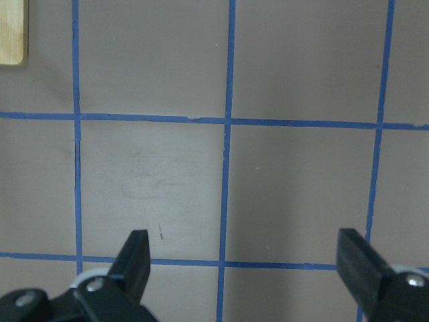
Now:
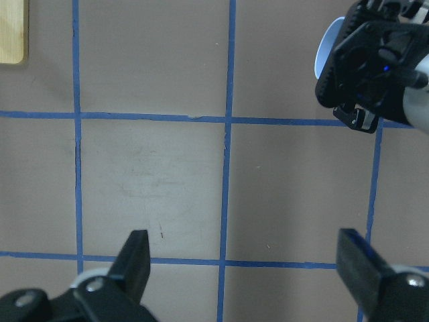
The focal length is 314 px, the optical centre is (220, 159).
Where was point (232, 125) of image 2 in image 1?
[232, 126]
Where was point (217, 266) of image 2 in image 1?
[216, 267]
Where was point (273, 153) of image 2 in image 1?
[272, 155]
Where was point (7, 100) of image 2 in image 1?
[7, 101]
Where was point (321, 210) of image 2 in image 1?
[320, 211]
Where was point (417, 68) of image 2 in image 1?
moved
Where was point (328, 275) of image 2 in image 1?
[328, 276]
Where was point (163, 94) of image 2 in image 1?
[163, 96]
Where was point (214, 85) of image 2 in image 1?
[214, 86]
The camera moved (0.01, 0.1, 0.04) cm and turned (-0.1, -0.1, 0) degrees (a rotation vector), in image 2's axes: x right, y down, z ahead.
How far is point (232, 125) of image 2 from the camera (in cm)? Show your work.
In image 1: (232, 126)
Lens distortion: small
Corrected for the turn = (232, 126) rotated by (0.1, 0.1, 0) degrees = (233, 125)
Disparity in x = 233 - 232 = 1 px, too small to triangulate
Depth ≈ 49.6 cm
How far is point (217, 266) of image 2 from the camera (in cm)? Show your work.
In image 1: (216, 267)
Lens distortion: small
Corrected for the turn = (216, 267) rotated by (0.1, 0.1, 0) degrees = (217, 266)
Disparity in x = 217 - 217 = 0 px, too small to triangulate
Depth ≈ 52.7 cm
